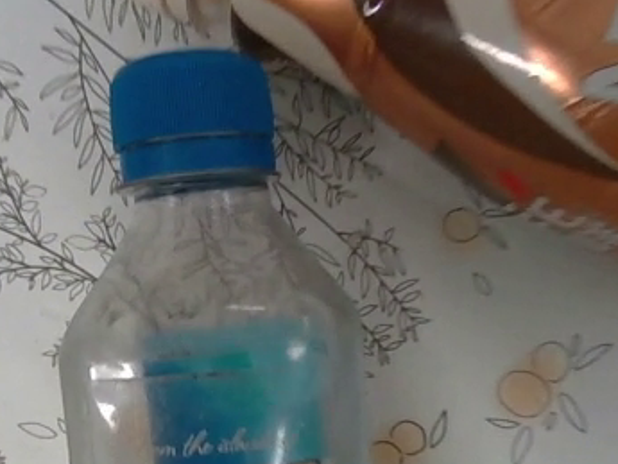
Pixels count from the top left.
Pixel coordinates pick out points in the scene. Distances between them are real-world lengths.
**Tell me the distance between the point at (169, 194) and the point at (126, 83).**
2.1 centimeters.

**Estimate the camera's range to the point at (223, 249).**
12.2 centimeters.

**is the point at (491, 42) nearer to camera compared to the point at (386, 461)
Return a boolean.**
True

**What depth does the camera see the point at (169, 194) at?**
12.4 centimeters.

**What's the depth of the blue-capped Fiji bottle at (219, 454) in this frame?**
10.6 centimeters.

